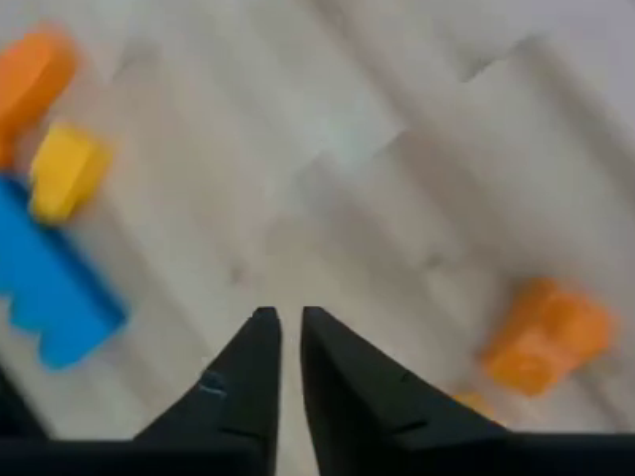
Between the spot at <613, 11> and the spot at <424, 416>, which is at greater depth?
The spot at <613, 11>.
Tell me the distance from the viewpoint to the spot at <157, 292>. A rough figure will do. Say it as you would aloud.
Thirteen inches.
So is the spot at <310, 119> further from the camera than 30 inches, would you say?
No.
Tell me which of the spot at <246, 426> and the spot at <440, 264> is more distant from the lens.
The spot at <440, 264>.
